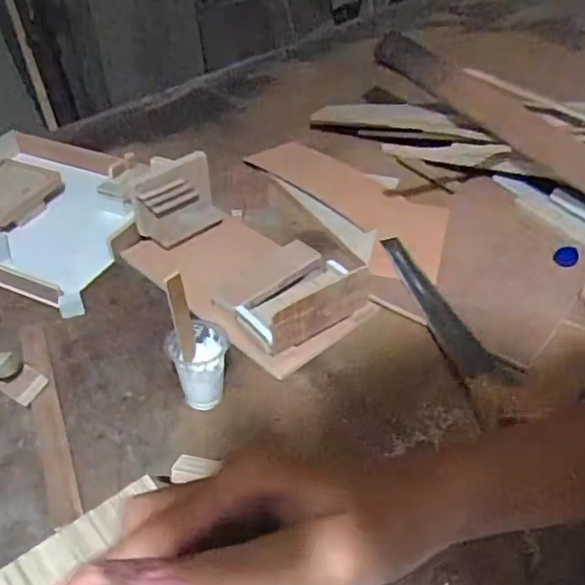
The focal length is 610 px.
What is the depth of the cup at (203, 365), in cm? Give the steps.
Edge pixels: (198, 318), (198, 410)
Physical span ≈ 10.7 cm
Span in pixels = 410 - 318 = 92 px
Depth = focal length × physical span / span in pixels = 610 × 10.7 / 92 = 70.9 cm
